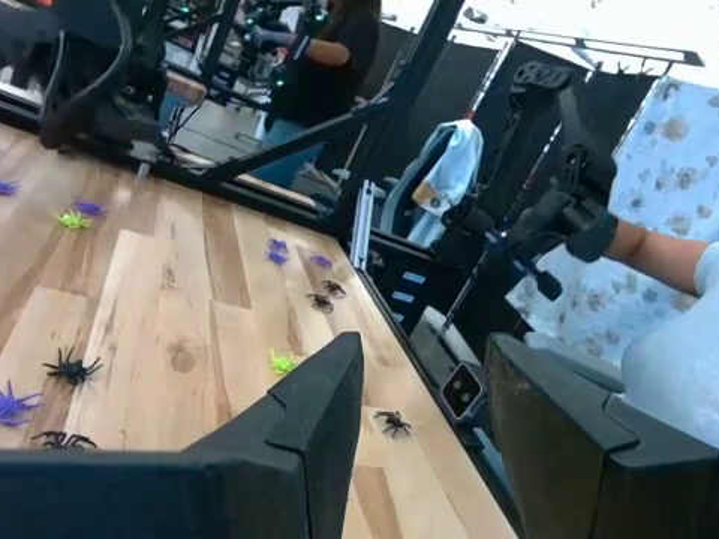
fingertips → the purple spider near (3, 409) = 280 millimetres
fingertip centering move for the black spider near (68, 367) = 218 millimetres to the left and 110 millimetres down
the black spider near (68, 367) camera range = 315 millimetres
